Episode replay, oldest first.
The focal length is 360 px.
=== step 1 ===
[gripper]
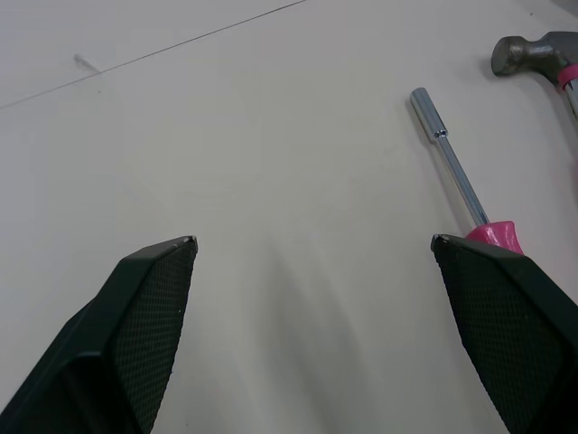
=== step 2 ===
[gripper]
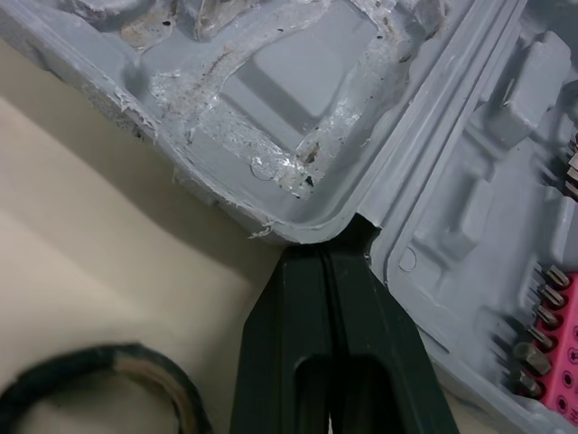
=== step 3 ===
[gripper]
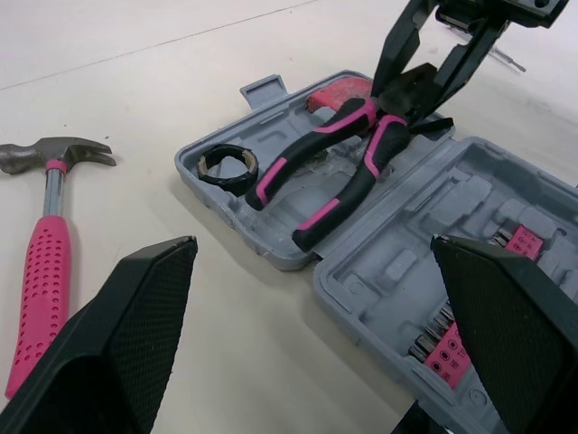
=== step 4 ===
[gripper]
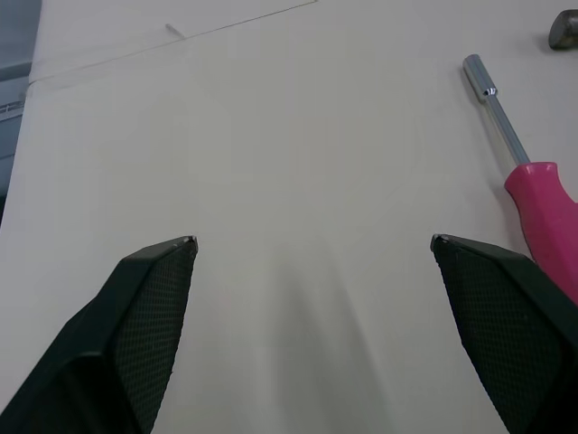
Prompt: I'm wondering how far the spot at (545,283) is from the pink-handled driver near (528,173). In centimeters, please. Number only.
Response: 12.4

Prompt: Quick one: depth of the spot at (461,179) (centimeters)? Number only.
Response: 17.9

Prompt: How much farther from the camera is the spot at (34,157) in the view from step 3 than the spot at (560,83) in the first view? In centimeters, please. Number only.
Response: 5.1

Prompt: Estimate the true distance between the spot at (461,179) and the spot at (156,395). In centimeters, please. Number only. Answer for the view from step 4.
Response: 16.7

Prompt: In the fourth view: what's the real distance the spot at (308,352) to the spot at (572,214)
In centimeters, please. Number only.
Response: 12.5

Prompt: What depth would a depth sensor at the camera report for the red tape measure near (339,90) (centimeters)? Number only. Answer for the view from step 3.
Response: 29.6

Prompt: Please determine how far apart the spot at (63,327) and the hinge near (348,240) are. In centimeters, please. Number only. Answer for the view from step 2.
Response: 6.6

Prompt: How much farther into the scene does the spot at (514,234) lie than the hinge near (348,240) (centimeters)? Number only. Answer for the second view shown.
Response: 4.0

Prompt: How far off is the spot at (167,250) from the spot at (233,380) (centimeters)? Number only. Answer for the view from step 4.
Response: 8.7

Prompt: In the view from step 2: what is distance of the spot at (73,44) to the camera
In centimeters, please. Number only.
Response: 7.2

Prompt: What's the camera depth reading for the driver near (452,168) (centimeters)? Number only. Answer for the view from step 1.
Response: 17.9

